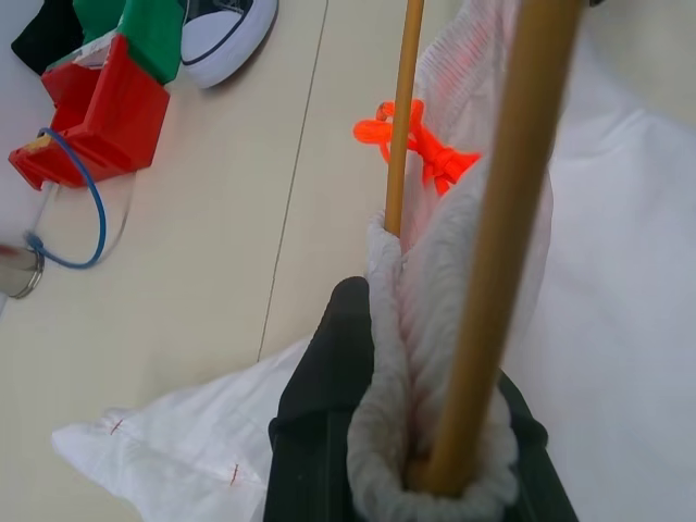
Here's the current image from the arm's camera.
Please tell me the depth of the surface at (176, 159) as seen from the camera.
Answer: 433 millimetres
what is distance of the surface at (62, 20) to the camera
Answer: 534 millimetres
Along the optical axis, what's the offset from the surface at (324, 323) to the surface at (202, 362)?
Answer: 241 millimetres
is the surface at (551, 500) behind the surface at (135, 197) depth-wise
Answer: No
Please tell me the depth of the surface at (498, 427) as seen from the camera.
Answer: 65 millimetres
